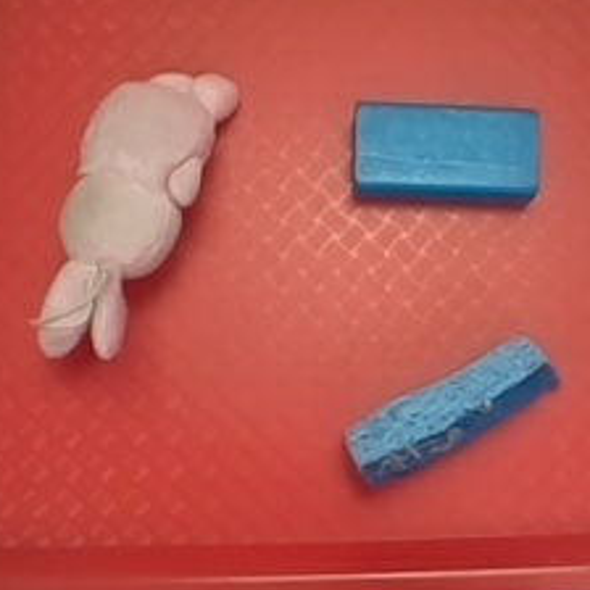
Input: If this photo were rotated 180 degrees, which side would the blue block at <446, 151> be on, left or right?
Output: left
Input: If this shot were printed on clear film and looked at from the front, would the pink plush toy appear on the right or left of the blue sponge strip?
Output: left
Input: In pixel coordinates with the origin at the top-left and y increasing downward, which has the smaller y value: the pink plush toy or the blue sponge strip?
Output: the pink plush toy
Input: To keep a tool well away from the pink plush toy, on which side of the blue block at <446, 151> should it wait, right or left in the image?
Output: right
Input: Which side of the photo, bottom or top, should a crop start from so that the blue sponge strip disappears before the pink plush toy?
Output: bottom
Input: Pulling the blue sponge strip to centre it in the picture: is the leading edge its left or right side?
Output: left
